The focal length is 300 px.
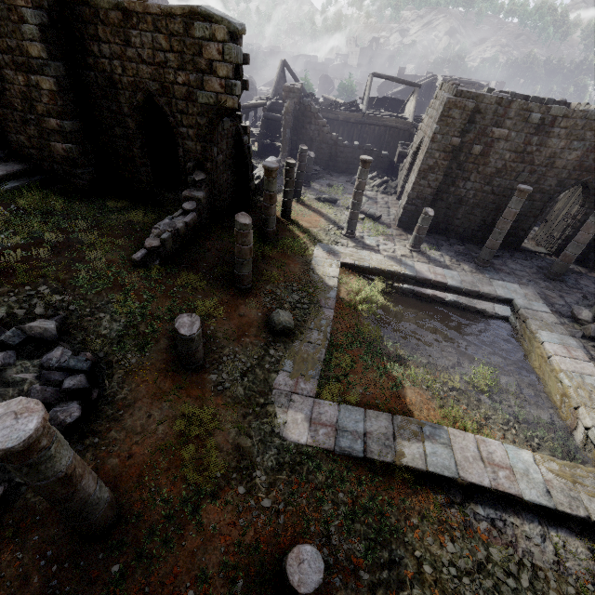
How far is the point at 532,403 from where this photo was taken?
911 cm

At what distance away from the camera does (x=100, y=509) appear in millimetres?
4555

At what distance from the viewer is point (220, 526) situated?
17.7ft

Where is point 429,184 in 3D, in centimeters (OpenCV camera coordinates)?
(701, -602, 1584)

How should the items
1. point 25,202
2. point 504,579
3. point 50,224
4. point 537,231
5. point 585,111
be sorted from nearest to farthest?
1. point 504,579
2. point 50,224
3. point 25,202
4. point 585,111
5. point 537,231

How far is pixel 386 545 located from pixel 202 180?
12.2 metres

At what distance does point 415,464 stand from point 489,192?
15.1 m

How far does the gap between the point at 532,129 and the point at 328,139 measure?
14.4 metres

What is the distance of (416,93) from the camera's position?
29.5 metres

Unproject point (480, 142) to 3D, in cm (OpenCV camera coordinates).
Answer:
(894, -758, 1456)

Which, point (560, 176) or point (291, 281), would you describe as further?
point (560, 176)

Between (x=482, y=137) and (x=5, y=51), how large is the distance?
19.0m

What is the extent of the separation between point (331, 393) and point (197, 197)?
8456mm

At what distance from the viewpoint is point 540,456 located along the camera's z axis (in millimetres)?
7172

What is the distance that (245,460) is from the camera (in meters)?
6.39

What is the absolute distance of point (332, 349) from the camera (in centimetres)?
952

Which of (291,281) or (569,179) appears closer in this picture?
(291,281)

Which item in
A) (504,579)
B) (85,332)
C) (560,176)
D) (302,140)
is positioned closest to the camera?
(504,579)

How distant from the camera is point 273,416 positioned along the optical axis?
7309 mm

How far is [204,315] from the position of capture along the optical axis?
28.9 ft

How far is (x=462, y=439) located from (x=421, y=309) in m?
5.86

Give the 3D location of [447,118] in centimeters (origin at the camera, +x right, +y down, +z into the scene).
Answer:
(701, -836, 1390)

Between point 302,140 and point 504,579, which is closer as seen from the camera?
point 504,579
